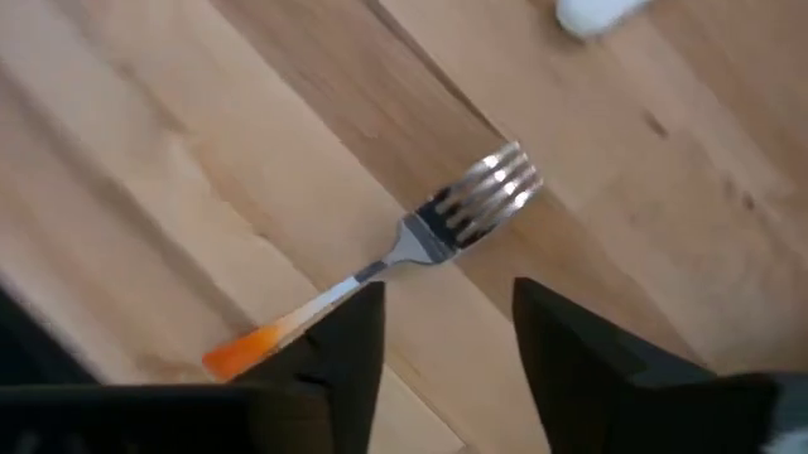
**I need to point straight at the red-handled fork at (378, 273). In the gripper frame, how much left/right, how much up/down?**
0.024 m left and 0.020 m down.

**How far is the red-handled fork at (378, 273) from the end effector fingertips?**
Approximately 0.063 m.

